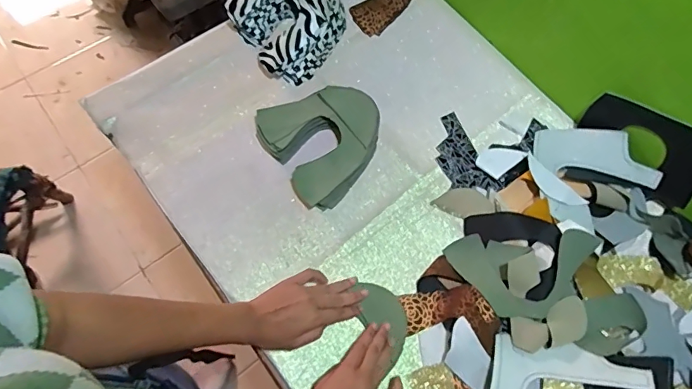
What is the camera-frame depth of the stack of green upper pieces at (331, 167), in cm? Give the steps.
Edge pixels: (256, 134), (378, 134)
True size parallel to the image plane ~ 18.7 cm
Size in pixels = 378 - 256 = 122 px
Focal length ~ 460 px
Distance from the camera = focal length * true size / size in pixels = 460 * 18.7 / 122 = 70.5 cm
